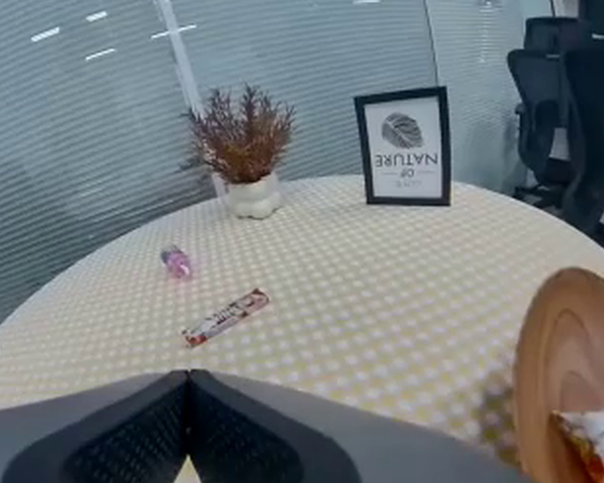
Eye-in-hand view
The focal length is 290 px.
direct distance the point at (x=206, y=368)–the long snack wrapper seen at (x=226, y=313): 3.1 inches.
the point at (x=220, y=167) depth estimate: 22.3 inches.
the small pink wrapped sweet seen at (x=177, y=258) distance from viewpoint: 17.8 inches.
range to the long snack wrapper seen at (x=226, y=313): 14.1 inches.
